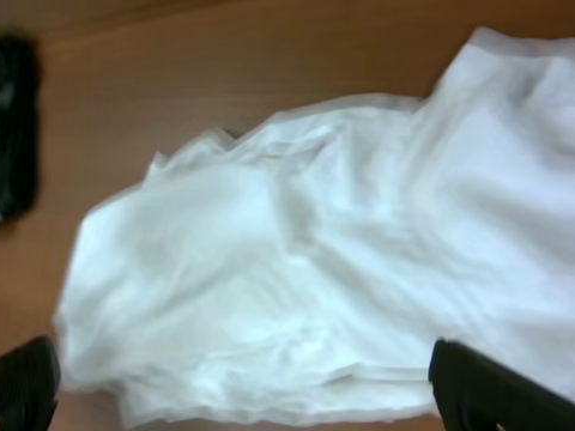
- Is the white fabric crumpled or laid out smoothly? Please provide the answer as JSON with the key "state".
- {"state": "crumpled"}
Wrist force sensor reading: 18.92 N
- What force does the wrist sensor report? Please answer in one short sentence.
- The wrist sensor reports a force of 18.92 N.
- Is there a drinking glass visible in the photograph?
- No, there is not.
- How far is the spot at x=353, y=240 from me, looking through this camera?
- The depth is 31.2 cm.
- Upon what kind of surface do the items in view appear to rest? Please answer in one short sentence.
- The items rest on a brown surface that resembles wood.
